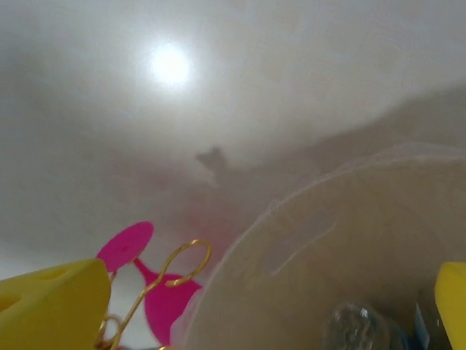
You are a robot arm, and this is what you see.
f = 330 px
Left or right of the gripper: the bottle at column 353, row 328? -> Right, no doubt.
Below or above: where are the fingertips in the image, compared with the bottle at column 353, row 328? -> In the image, the fingertips are above the bottle at column 353, row 328.
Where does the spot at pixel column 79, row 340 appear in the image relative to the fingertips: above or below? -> In the image, the spot at pixel column 79, row 340 is below the fingertips.
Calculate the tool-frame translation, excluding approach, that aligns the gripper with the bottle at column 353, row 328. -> It's 7.2 cm right and 19.3 cm down in the gripper's frame.
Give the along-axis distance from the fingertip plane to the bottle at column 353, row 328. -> About 13.1 cm, forward only.
